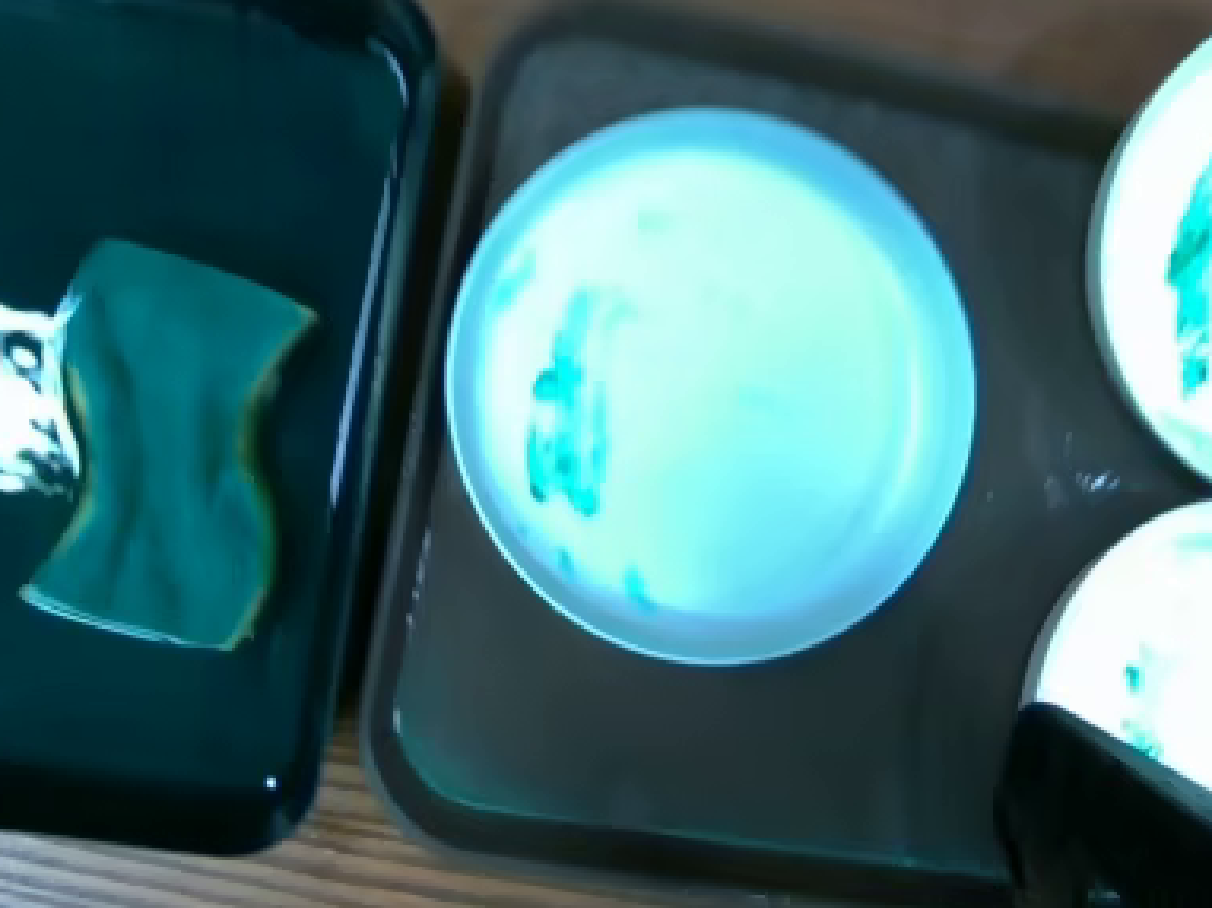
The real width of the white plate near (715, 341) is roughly 18.7 cm.
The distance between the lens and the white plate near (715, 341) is 37.1 cm.
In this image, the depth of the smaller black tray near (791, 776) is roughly 36.7 cm.
